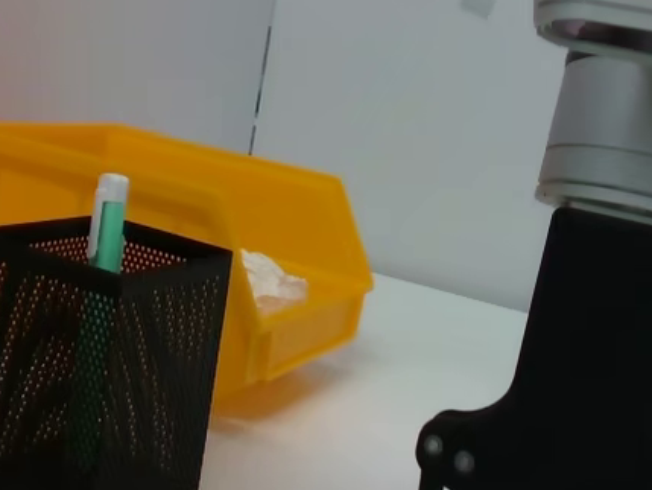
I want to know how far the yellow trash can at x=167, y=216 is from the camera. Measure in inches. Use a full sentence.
The estimated depth of the yellow trash can at x=167, y=216 from the camera is 18.4 inches.
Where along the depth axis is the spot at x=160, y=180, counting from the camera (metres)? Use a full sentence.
The depth of the spot at x=160, y=180 is 0.464 metres.
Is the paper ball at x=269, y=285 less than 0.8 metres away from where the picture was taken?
yes
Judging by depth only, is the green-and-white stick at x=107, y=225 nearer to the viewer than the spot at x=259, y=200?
yes
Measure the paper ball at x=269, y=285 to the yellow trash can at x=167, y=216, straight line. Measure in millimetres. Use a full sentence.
Measured in 3D, the distance from the paper ball at x=269, y=285 to the yellow trash can at x=167, y=216 is 87 millimetres.
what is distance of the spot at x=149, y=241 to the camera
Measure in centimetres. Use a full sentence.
In camera coordinates, the spot at x=149, y=241 has a depth of 39.8 centimetres.
